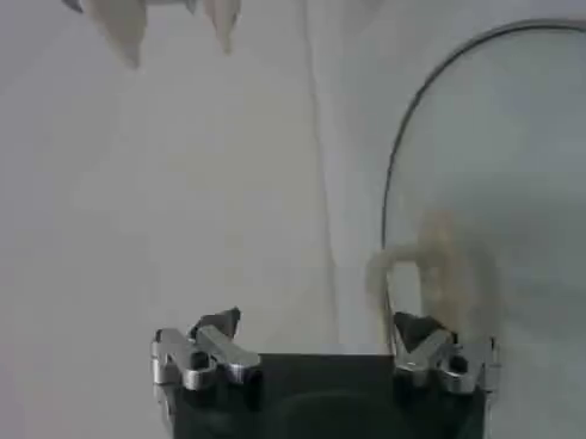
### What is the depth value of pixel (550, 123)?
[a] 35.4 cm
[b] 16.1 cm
b

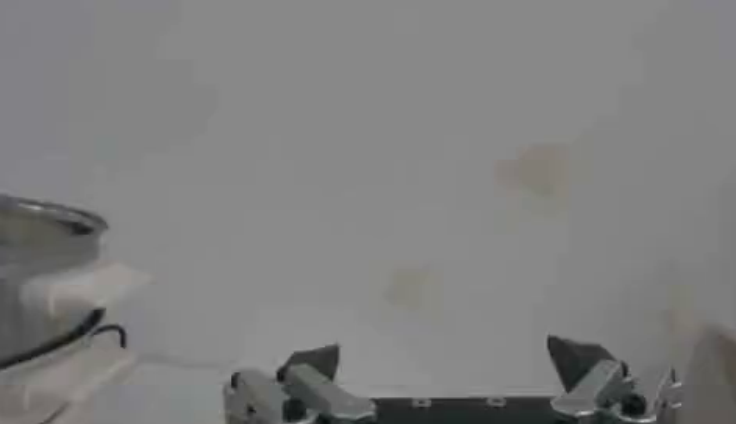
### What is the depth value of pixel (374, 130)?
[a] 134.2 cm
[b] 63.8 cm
b

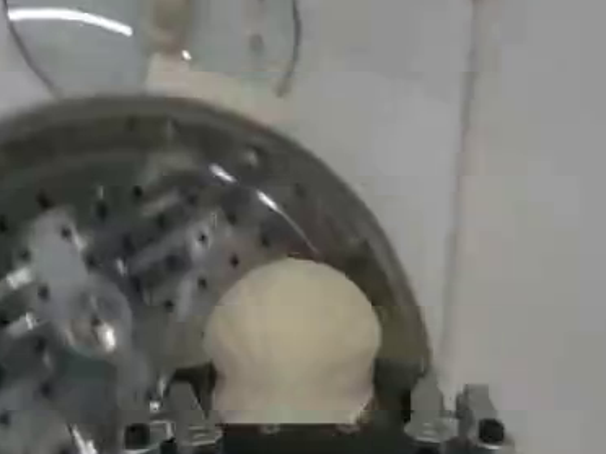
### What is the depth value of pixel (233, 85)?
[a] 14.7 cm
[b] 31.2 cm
b

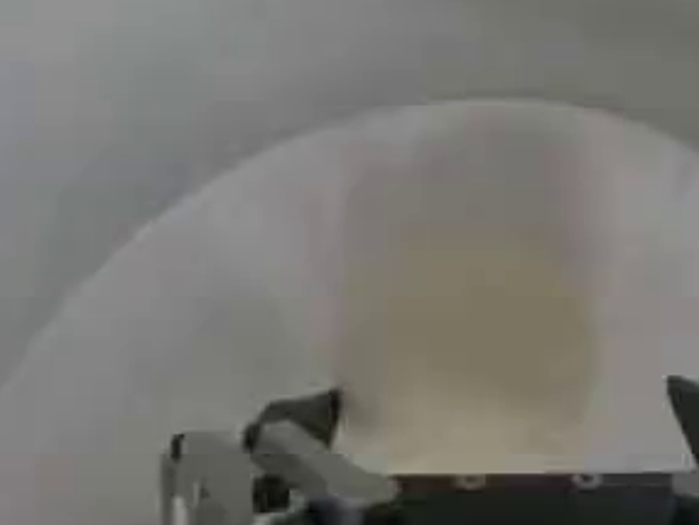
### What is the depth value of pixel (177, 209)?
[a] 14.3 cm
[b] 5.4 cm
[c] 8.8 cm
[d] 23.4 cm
d

